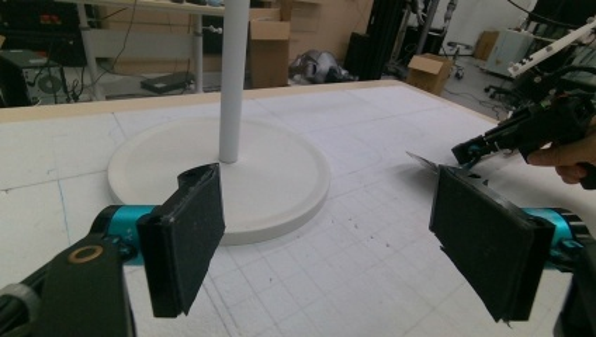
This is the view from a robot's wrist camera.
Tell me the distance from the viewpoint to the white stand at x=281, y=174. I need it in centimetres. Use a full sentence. The white stand at x=281, y=174 sits 30.3 centimetres from the camera.
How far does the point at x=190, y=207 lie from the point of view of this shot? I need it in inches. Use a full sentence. The point at x=190, y=207 is at a depth of 3.0 inches.
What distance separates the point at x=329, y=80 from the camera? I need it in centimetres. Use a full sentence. The distance between the lens and the point at x=329, y=80 is 256.9 centimetres.
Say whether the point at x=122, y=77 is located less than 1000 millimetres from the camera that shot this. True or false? False
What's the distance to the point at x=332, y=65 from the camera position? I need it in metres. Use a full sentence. From the viewpoint of this photo, the point at x=332, y=65 is 2.603 metres away.
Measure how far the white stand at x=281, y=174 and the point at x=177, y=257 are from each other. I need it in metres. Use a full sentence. A string stretched from the white stand at x=281, y=174 to the point at x=177, y=257 would measure 0.234 metres.
